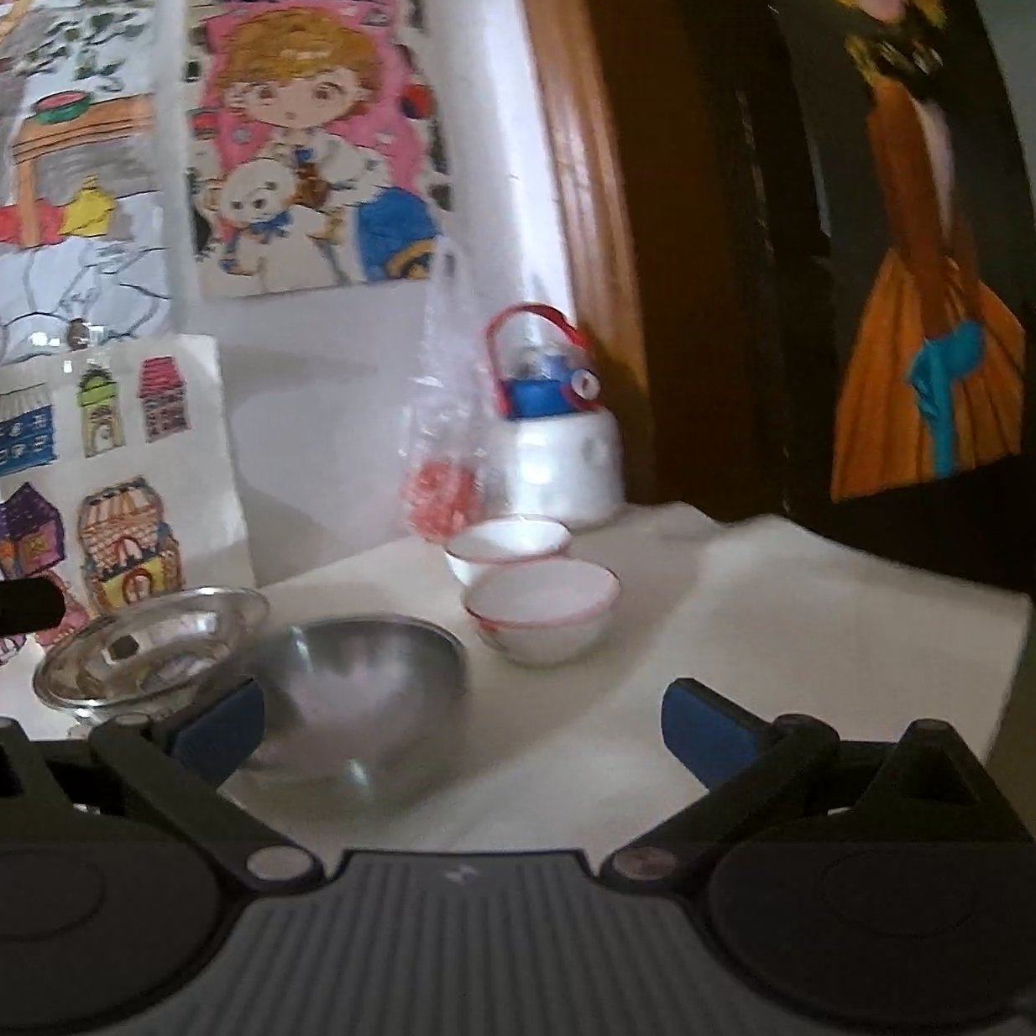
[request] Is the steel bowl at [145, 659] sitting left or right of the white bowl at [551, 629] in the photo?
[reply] left
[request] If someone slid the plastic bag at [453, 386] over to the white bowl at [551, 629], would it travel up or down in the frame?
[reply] down
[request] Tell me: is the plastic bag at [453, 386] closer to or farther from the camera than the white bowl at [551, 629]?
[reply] farther
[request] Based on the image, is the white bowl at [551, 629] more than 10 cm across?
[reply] no
